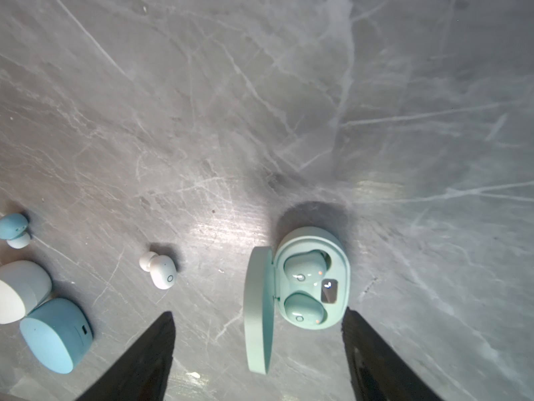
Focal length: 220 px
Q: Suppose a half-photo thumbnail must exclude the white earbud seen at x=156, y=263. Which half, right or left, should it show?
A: Right
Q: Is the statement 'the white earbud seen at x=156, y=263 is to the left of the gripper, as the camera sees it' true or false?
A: True
